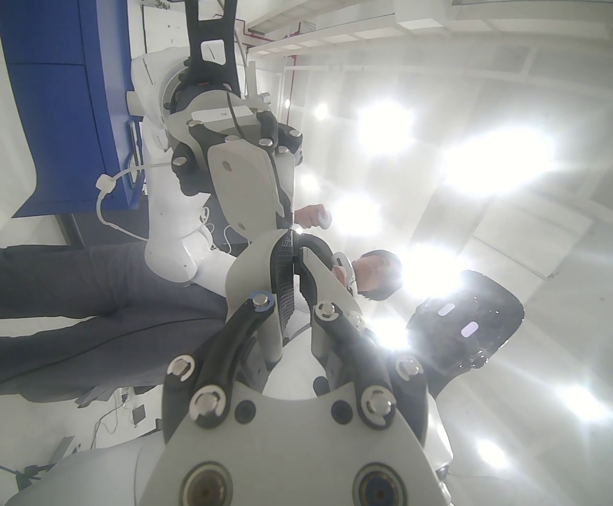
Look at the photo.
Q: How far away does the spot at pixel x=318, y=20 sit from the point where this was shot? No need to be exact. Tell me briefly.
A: Roughly 5.9 m.
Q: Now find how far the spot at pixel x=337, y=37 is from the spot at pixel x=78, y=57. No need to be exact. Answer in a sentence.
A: They're about 7.4 m apart.
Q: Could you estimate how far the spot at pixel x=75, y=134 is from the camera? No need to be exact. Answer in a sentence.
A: I'd say 0.5 m.
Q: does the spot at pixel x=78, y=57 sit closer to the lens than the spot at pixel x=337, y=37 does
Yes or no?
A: yes
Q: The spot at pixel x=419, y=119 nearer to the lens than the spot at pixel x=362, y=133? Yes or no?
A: yes
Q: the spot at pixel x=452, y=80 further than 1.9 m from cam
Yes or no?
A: yes
